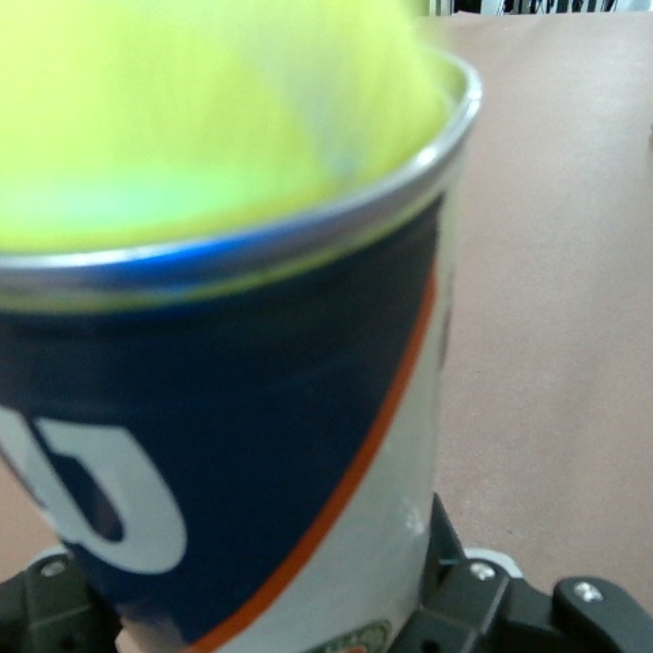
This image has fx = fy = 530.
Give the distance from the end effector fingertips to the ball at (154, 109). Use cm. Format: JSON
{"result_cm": 12.9}
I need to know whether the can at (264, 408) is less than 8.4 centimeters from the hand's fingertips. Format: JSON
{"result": false}
